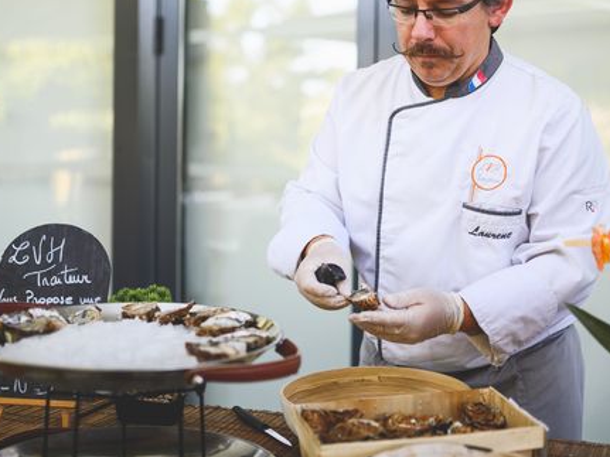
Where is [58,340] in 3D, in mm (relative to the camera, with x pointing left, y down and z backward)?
(354, 161, -1340)

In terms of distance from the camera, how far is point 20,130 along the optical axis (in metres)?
3.93

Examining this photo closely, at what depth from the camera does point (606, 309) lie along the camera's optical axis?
2807 mm

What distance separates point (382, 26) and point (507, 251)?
4.55ft

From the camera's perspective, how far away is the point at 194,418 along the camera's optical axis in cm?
185

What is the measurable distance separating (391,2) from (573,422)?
108 centimetres

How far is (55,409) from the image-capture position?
1896 mm

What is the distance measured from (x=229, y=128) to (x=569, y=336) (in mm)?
1929

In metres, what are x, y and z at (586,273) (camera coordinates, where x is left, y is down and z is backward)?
(-0.58, 0.09, -1.85)

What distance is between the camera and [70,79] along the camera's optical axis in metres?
3.90

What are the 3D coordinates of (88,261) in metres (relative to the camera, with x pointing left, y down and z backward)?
(0.47, 0.07, -1.99)

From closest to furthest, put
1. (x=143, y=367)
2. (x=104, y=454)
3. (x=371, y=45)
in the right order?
(x=143, y=367) → (x=104, y=454) → (x=371, y=45)

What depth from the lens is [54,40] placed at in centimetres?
389

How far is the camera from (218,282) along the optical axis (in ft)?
12.5

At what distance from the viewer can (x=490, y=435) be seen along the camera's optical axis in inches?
48.9

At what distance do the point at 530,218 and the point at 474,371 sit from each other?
1.21 feet

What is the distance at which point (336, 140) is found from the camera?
7.59 feet

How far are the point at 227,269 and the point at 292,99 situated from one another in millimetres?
765

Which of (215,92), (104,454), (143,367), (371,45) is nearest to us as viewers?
(143,367)

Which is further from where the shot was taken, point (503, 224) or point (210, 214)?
point (210, 214)

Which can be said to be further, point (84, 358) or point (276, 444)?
point (276, 444)

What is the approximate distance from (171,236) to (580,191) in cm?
214

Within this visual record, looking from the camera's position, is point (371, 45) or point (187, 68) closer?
point (371, 45)
